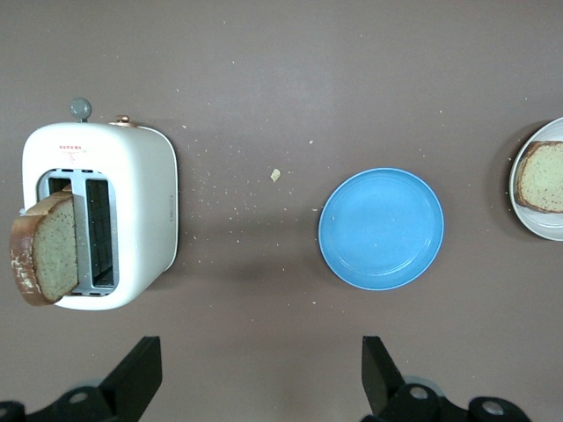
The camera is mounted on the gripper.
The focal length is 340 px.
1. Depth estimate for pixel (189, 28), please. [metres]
approximately 0.497 metres
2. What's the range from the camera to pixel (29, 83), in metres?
approximately 0.508 metres
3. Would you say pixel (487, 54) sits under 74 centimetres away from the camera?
yes
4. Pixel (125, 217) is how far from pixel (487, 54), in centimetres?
approximately 55.9 centimetres
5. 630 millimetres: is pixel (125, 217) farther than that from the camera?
no
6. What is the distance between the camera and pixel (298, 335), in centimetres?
approximately 59.4 centimetres
